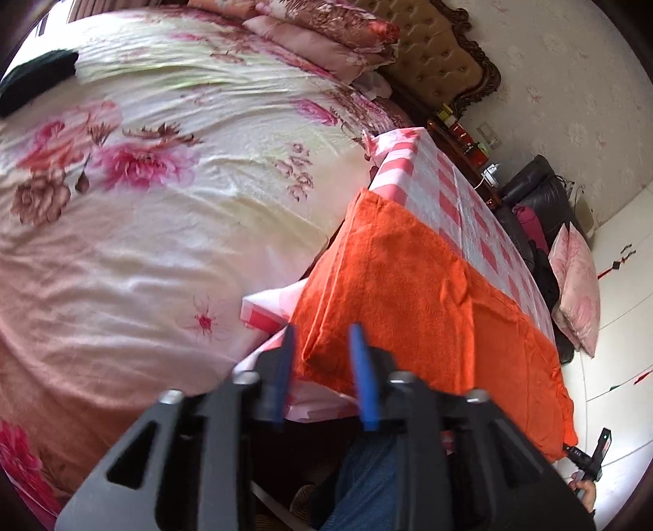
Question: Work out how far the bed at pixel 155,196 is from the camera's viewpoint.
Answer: roughly 9 inches

